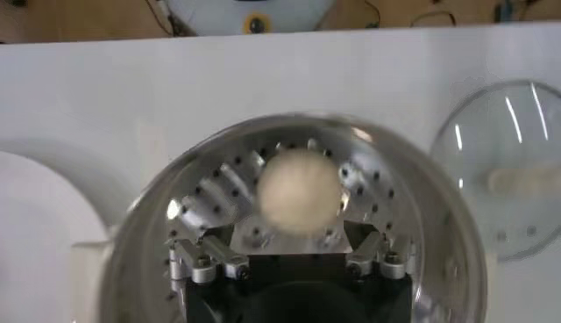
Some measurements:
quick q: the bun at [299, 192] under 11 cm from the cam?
nope
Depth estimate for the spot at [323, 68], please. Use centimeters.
41.7 cm
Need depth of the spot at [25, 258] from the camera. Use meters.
0.394 m
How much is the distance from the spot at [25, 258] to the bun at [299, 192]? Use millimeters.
413 mm
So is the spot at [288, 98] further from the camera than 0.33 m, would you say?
yep
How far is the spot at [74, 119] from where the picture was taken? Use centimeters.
38.2 cm
